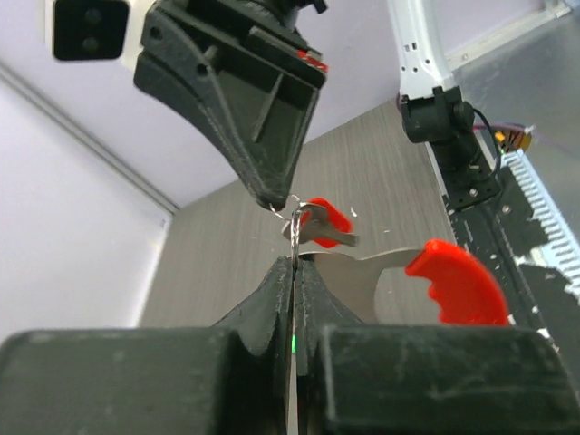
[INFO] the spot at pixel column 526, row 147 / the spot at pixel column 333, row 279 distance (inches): 21.4
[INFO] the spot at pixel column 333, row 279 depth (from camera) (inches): 6.1
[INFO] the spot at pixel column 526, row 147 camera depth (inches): 22.3
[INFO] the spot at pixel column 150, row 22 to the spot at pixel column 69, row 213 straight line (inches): 32.1
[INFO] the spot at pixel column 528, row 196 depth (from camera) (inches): 20.4
